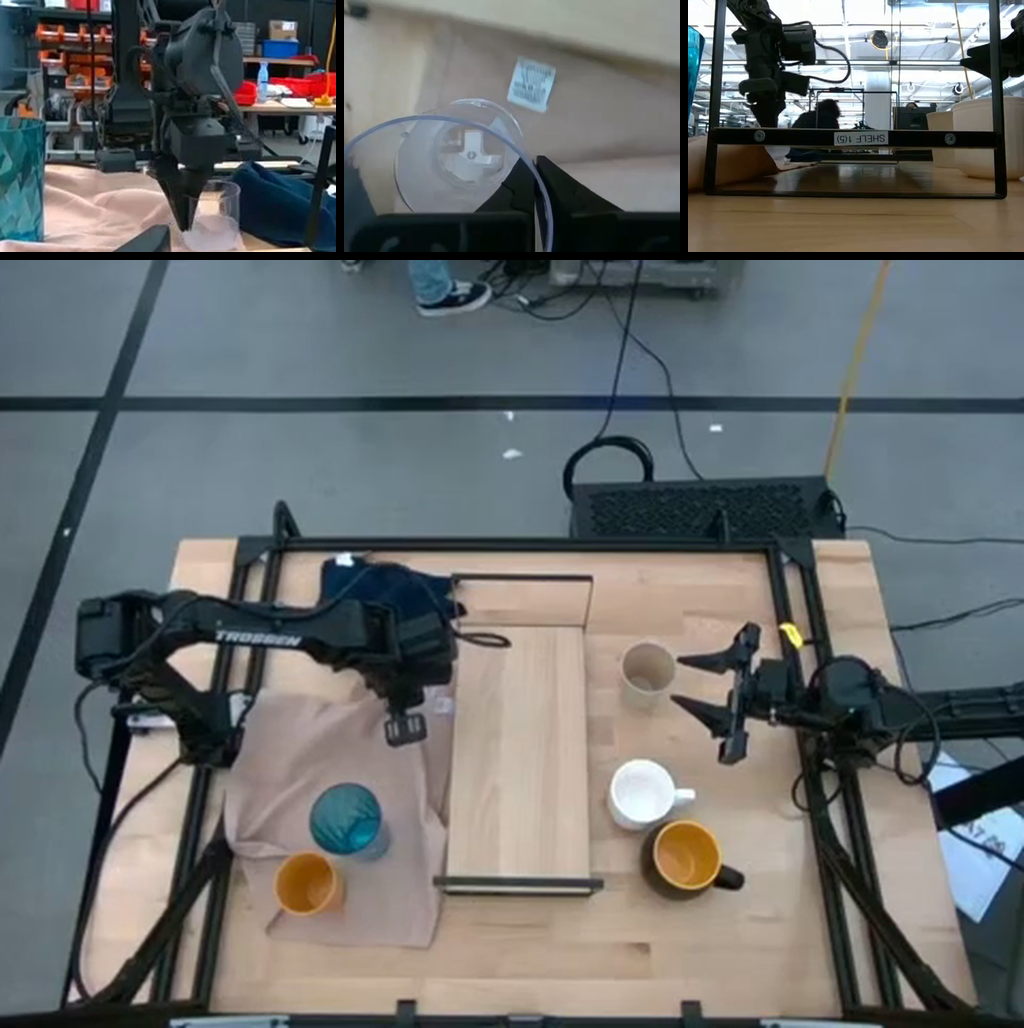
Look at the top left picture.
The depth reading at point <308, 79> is 261 centimeters.
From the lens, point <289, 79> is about 263 centimeters away.
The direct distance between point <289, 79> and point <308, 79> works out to 12 centimeters.
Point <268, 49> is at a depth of 433 centimeters.
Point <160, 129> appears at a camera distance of 46 centimeters.
